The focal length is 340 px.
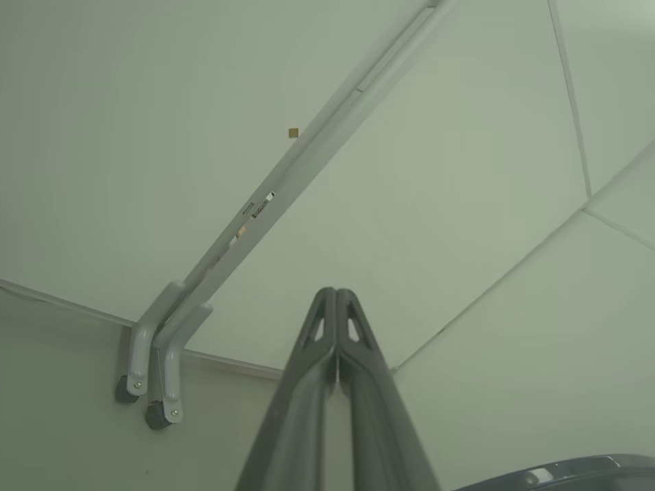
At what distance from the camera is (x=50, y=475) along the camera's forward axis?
1.707ft

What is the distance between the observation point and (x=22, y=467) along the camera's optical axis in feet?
1.652

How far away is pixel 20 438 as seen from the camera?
534 mm

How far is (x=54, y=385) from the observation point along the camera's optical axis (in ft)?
2.082

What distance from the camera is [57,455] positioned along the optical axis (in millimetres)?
549

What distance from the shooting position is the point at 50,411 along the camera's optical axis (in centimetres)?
59.5

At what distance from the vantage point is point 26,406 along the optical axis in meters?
0.576

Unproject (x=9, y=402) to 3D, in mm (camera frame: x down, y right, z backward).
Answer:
(268, -545, -563)

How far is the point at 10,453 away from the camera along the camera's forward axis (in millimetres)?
509

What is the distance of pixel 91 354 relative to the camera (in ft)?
2.332

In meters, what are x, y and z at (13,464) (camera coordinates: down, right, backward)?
(0.337, -0.482, -0.499)

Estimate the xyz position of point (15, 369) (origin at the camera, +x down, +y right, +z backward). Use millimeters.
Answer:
(227, -570, -603)
